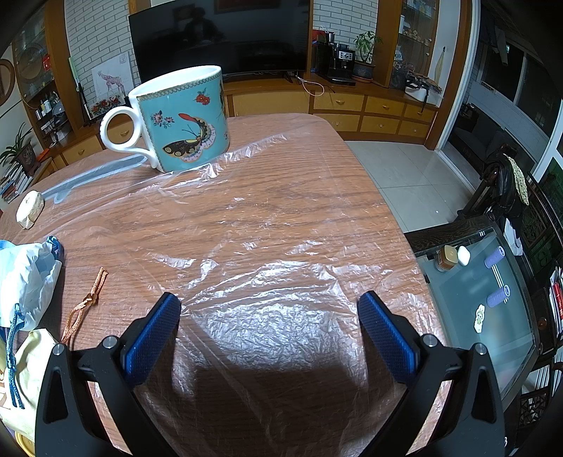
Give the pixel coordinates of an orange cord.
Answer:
(84, 302)

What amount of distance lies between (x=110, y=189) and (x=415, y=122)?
234.3cm

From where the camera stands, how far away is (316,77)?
4.498ft

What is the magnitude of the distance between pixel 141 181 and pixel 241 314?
0.523 ft

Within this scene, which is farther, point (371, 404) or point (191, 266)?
point (191, 266)

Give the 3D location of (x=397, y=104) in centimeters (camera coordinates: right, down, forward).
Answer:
(109.9, -116.3, 139.5)

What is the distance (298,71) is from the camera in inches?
51.28

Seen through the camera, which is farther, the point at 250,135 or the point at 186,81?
the point at 250,135

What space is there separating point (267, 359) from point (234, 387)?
0.075 ft

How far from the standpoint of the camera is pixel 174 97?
0.122m

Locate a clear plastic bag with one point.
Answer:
[274, 267]

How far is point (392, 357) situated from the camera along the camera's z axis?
67 millimetres

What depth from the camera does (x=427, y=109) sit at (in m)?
1.425

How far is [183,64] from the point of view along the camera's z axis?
105.2cm

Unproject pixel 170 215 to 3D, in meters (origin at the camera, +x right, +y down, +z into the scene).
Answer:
(-0.076, -0.016, 0.150)

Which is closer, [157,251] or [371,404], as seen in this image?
[371,404]

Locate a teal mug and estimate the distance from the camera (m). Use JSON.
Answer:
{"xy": [183, 120], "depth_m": 0.140}

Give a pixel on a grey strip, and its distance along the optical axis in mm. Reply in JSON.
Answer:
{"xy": [95, 174], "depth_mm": 191}

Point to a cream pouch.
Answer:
[32, 369]

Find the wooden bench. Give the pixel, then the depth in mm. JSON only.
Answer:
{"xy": [88, 218], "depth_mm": 151}

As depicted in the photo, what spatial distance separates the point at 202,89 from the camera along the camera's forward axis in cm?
13.1

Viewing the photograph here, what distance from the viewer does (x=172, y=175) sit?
0.177m
